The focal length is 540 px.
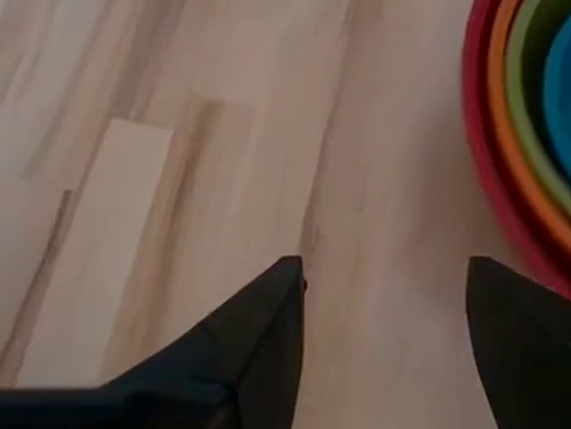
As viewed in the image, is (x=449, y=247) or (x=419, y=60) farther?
(x=419, y=60)

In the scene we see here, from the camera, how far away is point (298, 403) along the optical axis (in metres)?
0.303

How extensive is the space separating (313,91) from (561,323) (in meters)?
0.290

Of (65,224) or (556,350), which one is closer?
(556,350)

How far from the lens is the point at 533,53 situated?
0.253 metres

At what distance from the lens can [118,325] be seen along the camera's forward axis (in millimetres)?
321

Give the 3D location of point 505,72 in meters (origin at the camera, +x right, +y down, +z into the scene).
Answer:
(0.101, -0.066, 0.235)

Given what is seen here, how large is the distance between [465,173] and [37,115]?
0.898 ft

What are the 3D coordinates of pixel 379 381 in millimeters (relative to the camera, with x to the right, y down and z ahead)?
(54, 94, 302)

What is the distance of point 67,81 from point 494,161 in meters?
0.276

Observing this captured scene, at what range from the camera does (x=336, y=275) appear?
12.49 inches

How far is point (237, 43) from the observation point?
0.358 meters

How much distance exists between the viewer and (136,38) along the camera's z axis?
1.196ft

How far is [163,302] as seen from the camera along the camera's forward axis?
12.69 inches

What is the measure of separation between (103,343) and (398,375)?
0.168 m

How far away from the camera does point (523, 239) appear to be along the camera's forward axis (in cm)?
20.6

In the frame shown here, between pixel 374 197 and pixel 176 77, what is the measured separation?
0.151 meters

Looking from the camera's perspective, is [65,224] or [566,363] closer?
[566,363]

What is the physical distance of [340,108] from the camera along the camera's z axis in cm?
34.1

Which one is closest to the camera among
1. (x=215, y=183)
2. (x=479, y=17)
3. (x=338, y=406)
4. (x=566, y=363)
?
(x=566, y=363)

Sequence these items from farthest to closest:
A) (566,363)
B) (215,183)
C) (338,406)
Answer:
1. (215,183)
2. (338,406)
3. (566,363)

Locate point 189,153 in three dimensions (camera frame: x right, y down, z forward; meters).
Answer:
(-0.059, -0.039, 0.343)
